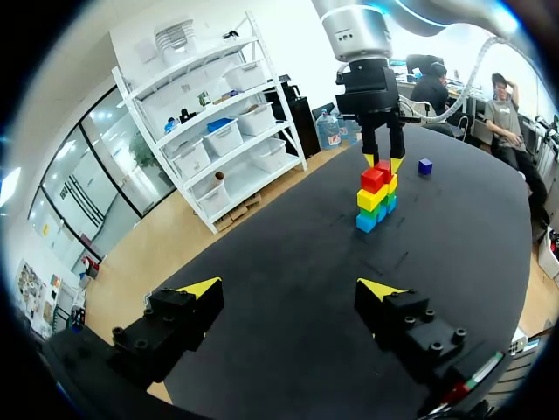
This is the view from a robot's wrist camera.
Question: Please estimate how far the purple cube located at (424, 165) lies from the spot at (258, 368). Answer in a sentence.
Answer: The direct distance between the purple cube located at (424, 165) and the spot at (258, 368) works out to 0.584 m.

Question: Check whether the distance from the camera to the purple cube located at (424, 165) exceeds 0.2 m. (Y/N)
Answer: Y.

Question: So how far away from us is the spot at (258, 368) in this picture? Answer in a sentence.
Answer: The camera sees the spot at (258, 368) at a depth of 0.216 m.

